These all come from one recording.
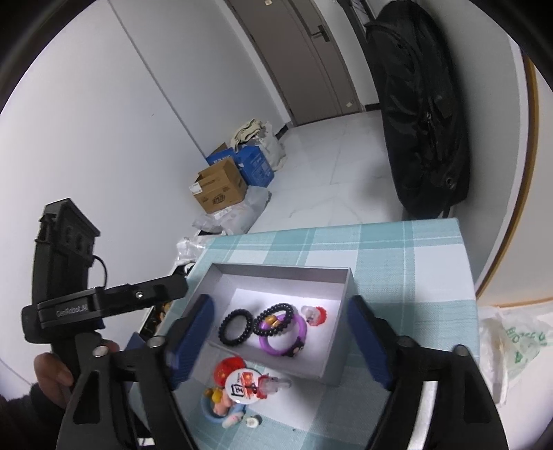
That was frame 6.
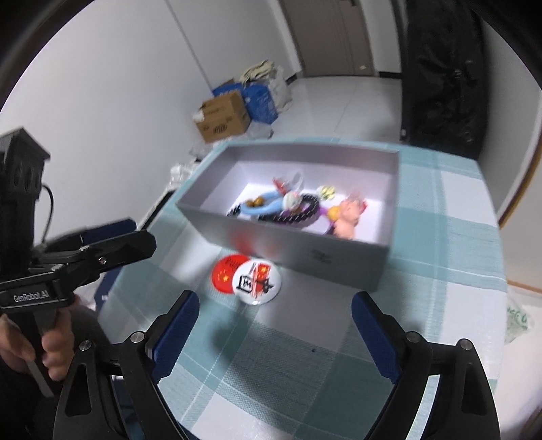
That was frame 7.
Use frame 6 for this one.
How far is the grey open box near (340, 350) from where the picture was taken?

around 6.2in

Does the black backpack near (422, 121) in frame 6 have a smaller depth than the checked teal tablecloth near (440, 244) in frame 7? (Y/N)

N

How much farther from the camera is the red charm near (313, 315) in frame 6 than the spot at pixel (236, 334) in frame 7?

2.2in

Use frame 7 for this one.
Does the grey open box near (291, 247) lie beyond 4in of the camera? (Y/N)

Y

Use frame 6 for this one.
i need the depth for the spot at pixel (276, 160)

around 61.8in

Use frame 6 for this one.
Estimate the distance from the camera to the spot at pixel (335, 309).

around 8.7in

